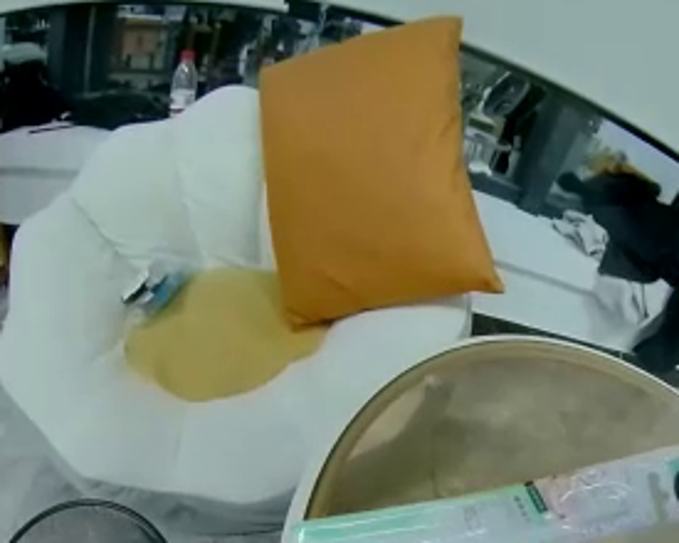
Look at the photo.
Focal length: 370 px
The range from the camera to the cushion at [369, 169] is 63 cm.
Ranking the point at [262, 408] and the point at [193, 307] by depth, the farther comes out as the point at [193, 307].
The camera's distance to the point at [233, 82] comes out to 101 cm.
